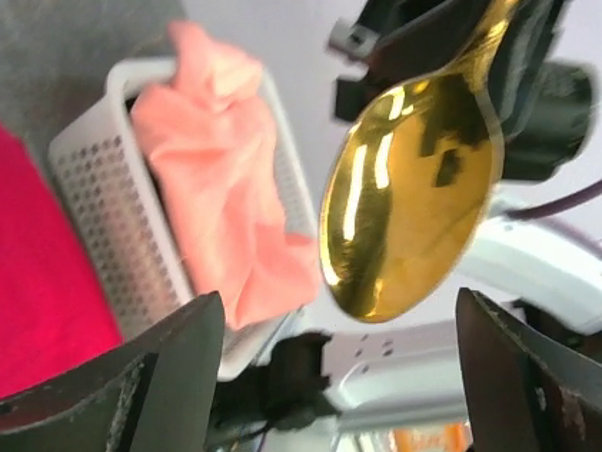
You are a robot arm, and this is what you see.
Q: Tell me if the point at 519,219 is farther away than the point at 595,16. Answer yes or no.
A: No
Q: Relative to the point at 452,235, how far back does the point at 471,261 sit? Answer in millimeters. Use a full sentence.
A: The depth of the point at 471,261 exceeds that of the point at 452,235 by 236 mm.
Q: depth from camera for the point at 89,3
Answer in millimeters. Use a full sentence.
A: The distance between the lens and the point at 89,3 is 578 mm.
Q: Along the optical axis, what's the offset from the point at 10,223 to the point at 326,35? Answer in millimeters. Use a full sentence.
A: Seen from the camera, the point at 326,35 lies further off than the point at 10,223 by about 374 mm.
